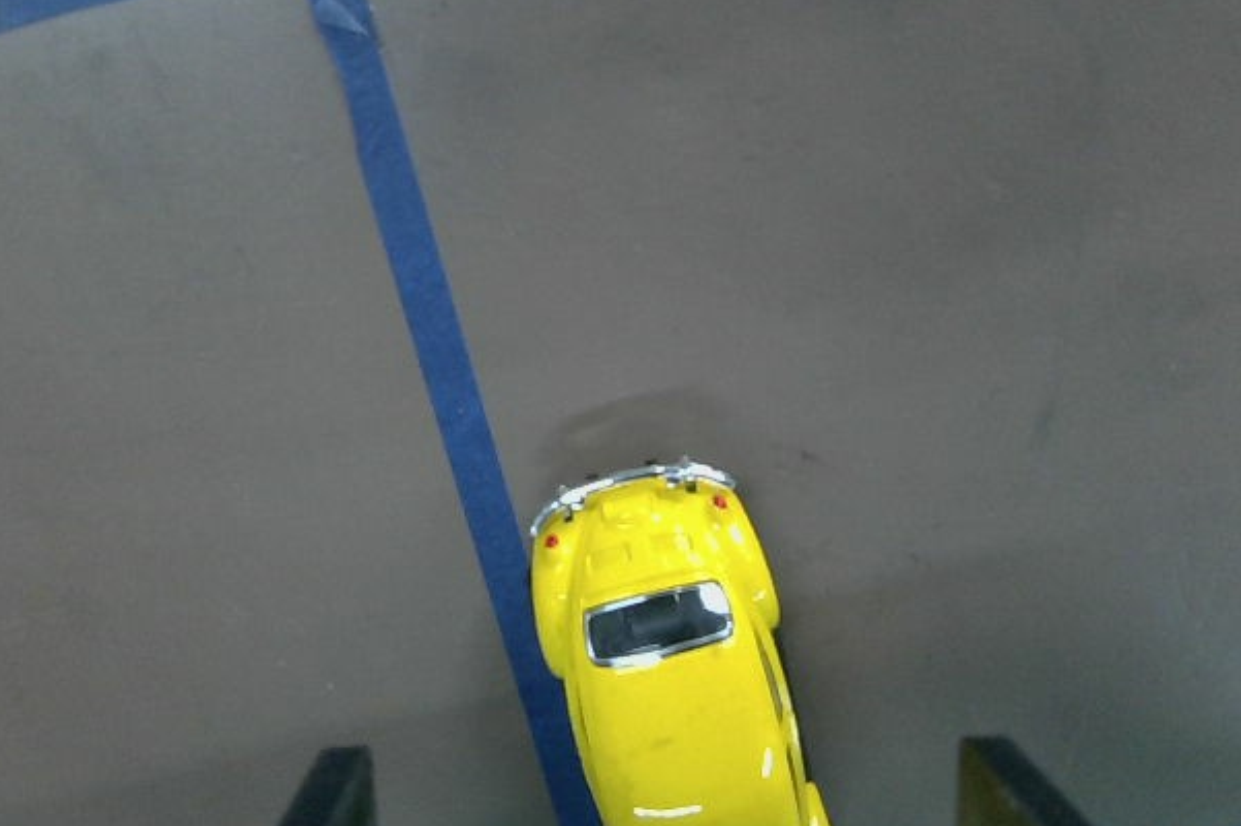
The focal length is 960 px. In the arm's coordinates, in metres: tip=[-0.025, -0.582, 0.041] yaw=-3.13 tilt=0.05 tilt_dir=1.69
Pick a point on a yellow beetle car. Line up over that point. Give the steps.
Yellow beetle car: pixel (676, 717)
Spot straight below the gripper: (658, 755)
Gap right in the image ≈ 0.003 m
Gap up in the image ≈ 0.006 m
Image right, in the arm's axes = (cos(yaw), sin(yaw)) = (cos(-3.13), sin(-3.13)) = (-1.000, -0.012)
Image up, in the arm's axes = (-sin(yaw), cos(yaw)) = (0.012, -1.000)
Move = gap right × image right + gap up × image up = 0.003 × (-1.000, -0.012) + 0.006 × (0.012, -1.000) = (-0.003, -0.006) m
Target = tip + move = (-0.025, -0.582) + (-0.003, -0.006) = (-0.028, -0.588) m
Distance to move = √((-0.003)² + (-0.006)²) = 0.007 m
Already lined up (within 0.02 m)? 0.007 < 0.02, so yes
